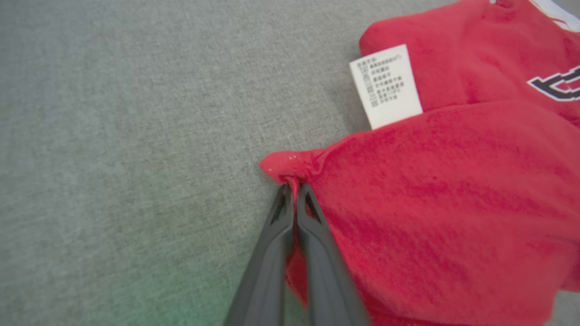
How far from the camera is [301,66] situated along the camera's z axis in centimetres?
12.3

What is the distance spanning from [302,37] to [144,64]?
0.291 ft

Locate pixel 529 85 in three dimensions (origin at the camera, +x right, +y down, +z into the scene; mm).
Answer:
(152, -56, 133)

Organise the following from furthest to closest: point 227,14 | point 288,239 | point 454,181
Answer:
point 227,14 > point 454,181 > point 288,239

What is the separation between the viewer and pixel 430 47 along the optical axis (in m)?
0.115

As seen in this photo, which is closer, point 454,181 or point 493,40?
point 454,181

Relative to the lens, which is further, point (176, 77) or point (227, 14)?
point (227, 14)

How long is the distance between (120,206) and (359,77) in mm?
118

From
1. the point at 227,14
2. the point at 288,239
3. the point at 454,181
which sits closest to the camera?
the point at 288,239

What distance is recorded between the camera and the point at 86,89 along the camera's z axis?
0.323 ft

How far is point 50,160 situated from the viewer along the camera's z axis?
3.35 inches

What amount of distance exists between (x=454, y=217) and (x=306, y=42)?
4.77 inches

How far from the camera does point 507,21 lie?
16.1cm

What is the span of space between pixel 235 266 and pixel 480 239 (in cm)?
10.3

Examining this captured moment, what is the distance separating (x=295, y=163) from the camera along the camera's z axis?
0.320 feet

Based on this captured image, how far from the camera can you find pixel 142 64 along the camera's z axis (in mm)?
108

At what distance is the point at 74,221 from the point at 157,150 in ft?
0.129

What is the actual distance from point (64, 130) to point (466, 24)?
8.98 inches

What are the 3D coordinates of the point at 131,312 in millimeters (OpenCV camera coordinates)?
(-55, 49, 74)

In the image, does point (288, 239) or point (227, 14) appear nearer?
point (288, 239)

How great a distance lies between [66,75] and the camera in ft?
0.326

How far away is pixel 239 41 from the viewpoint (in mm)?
123

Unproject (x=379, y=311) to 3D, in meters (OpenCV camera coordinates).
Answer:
(0.035, 0.055, 0.086)
